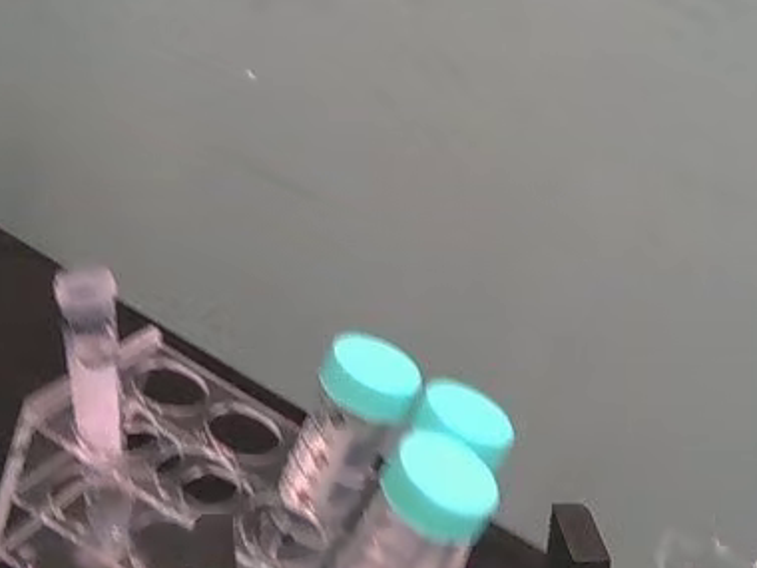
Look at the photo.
(1) how long the test tube in real life
(in m) Tell me briefly.
Solution: close to 0.066 m
(2) Let's figure out how wide the test tube is. (in m) Tell me briefly.
Solution: Around 0.016 m across.
(3) camera to the test tube distance pls
(in m) Tell me briefly.
Solution: Roughly 0.252 m.
